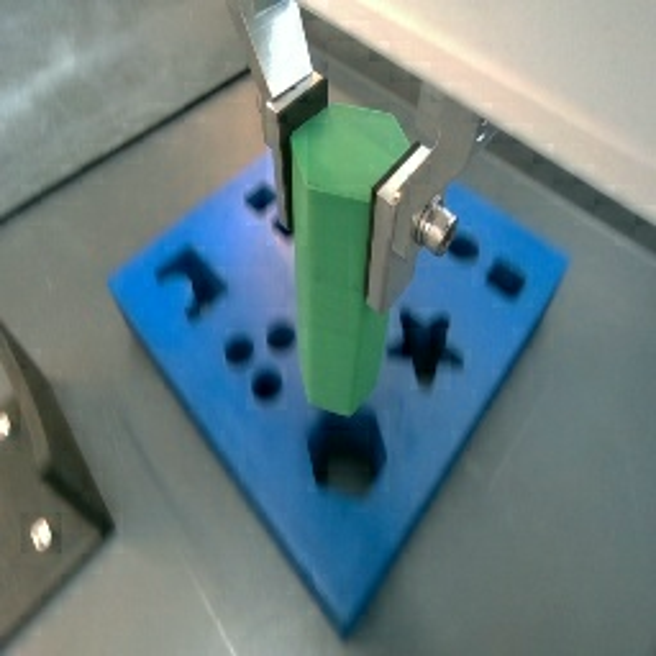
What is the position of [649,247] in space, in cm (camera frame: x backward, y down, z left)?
(-33.6, -5.1, -27.9)

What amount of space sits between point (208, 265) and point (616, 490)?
0.287m

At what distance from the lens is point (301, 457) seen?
0.698ft

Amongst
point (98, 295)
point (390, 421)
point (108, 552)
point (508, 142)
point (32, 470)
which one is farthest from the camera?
point (508, 142)

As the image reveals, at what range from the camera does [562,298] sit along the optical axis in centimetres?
31.9

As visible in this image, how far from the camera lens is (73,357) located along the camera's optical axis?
1.021 ft

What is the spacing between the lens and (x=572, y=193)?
367 mm

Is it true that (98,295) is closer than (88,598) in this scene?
No

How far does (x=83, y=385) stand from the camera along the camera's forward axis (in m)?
0.298

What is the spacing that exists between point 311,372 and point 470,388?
0.105 m

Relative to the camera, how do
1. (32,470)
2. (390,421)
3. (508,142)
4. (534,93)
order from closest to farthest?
(534,93) → (390,421) → (32,470) → (508,142)

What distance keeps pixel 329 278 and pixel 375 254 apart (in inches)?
0.81

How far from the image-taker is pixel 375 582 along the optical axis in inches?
7.47

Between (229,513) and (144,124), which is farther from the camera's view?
(144,124)

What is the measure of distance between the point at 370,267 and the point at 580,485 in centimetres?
21.1

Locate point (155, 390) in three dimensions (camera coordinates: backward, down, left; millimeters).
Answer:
(-294, 35, 122)

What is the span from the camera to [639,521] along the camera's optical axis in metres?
0.238

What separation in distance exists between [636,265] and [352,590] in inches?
12.63

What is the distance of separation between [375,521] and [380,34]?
0.162 metres

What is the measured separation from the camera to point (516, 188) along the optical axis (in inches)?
15.13

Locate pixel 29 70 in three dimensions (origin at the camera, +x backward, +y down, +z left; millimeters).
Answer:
(-401, -195, 295)

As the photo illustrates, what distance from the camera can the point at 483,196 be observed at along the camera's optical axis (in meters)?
0.381

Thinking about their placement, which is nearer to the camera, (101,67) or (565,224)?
(565,224)
